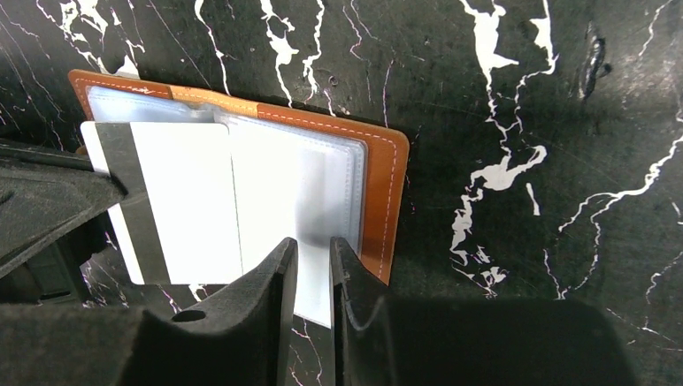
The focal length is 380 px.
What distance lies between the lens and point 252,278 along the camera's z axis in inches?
3.82

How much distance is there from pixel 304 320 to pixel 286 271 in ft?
0.318

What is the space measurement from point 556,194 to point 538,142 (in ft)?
0.056

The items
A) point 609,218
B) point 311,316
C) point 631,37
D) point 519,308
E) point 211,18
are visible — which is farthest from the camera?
point 311,316

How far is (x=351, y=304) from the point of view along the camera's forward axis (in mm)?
79

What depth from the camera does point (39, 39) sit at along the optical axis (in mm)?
189

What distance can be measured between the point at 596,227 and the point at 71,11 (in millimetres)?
222

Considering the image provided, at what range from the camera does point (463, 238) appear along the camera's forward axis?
0.134 metres

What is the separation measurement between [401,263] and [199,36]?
0.382ft

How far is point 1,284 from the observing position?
273mm

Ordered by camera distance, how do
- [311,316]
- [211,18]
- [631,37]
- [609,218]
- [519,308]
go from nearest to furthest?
[519,308], [631,37], [609,218], [211,18], [311,316]

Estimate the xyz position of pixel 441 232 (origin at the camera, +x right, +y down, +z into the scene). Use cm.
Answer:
(3.6, 1.4, 13.7)

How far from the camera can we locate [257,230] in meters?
0.167

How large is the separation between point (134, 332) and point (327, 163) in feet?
0.342

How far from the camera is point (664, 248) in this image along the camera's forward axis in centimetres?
10.6

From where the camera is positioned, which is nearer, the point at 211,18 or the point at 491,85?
the point at 491,85

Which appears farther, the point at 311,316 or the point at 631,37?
the point at 311,316

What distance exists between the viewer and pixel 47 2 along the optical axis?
0.172 m

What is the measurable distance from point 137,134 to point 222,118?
0.108ft

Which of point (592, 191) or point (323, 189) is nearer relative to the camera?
point (592, 191)

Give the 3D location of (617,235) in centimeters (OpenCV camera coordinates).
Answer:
(7.9, 1.2, 11.0)

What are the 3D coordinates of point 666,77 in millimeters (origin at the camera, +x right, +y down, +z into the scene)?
(73, -26, 88)

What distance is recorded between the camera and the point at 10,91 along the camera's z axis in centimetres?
23.0
